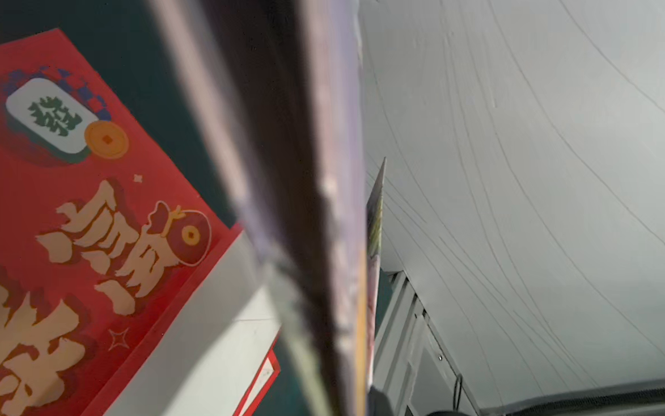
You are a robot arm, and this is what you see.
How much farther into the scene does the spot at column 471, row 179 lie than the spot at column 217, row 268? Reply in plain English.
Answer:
I'd say 23.1 cm.
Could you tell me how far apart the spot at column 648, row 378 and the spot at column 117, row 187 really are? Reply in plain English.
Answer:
Roughly 67.1 cm in a straight line.
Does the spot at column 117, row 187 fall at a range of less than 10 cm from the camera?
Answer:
No
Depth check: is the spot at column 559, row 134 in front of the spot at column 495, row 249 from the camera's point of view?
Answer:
Yes
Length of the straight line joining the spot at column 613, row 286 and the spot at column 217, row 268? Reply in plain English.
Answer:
Straight line: 49.9 cm.
